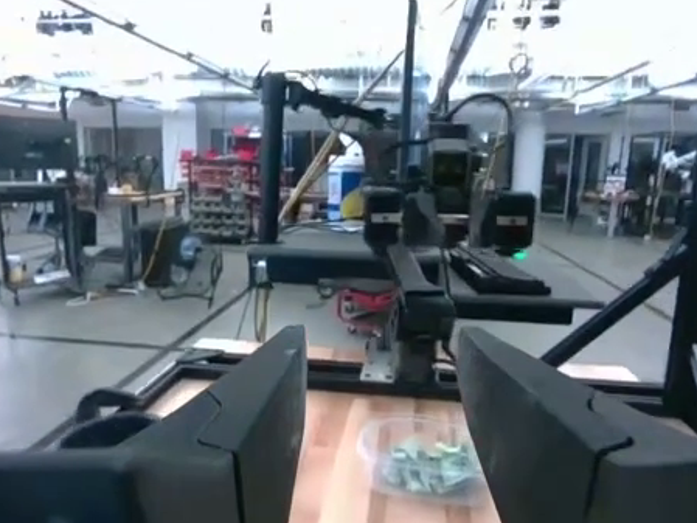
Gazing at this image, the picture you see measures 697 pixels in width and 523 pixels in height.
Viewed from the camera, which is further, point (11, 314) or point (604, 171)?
point (604, 171)

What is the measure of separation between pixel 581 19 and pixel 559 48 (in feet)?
0.87

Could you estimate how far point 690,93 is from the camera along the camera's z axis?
4605mm

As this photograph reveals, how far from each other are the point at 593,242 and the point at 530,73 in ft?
5.42

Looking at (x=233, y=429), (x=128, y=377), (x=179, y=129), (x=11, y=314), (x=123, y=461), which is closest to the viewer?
(x=123, y=461)

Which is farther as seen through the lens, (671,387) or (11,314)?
(11,314)

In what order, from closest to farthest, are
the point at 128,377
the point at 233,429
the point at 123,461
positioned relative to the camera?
the point at 123,461 → the point at 233,429 → the point at 128,377

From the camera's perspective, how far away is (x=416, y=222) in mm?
569

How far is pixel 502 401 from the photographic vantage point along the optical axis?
8.5 cm

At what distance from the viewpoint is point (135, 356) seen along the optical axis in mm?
3095

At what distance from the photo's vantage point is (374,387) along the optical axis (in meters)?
0.74

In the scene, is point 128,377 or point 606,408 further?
point 128,377

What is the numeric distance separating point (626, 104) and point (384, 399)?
496.6 cm

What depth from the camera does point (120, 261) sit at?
4.65 metres

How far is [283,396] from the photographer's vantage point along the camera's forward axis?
0.268ft

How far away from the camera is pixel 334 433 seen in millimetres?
630

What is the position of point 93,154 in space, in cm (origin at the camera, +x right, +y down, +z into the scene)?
(-248.4, -104.4, 481.8)

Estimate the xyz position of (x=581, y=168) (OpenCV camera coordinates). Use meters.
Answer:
(2.202, -0.884, 4.791)

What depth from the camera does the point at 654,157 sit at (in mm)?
4744

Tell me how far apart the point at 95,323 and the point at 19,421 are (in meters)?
1.36

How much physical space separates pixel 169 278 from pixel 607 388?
4382 millimetres

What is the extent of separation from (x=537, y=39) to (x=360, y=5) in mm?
1502

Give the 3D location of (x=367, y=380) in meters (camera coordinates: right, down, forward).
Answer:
(0.027, 0.175, 0.739)
